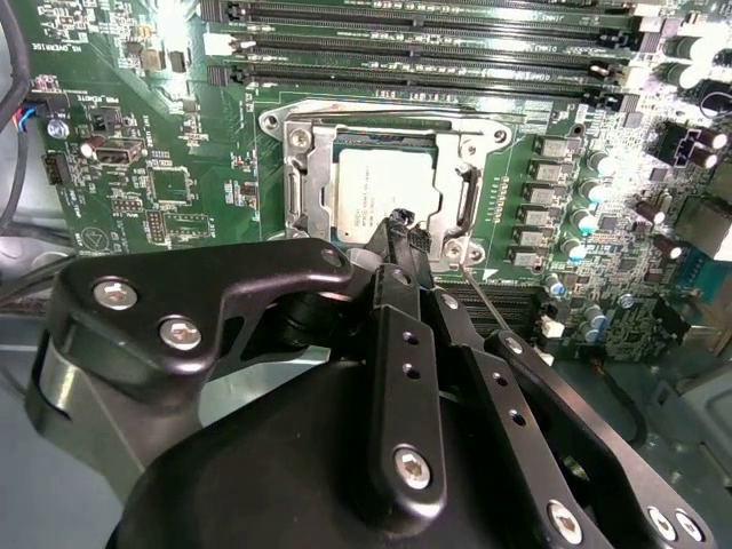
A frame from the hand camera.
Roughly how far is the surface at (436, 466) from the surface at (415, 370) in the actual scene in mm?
roughly 21 millimetres
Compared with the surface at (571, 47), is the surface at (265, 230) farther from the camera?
yes
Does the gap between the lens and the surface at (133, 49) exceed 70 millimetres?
yes
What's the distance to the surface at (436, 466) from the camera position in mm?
roughly 66 millimetres
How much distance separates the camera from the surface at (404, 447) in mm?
roughly 67 millimetres
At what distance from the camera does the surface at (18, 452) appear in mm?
roughly 183 millimetres
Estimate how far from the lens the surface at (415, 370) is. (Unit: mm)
roughly 85 millimetres
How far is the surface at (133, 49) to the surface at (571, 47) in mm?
roughly 164 millimetres
